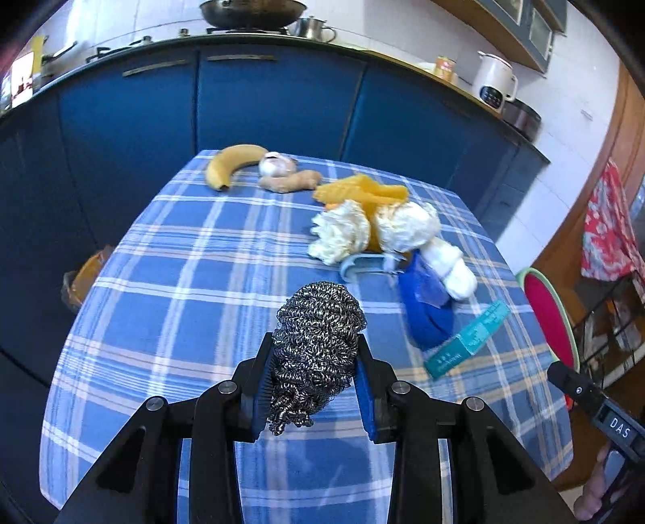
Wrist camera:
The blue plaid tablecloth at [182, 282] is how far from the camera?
20.1cm
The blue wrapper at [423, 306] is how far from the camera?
20.1cm
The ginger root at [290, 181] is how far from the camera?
32.3cm
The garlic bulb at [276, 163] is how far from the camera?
33.1cm
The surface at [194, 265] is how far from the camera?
21.6cm
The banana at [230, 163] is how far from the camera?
32.8cm
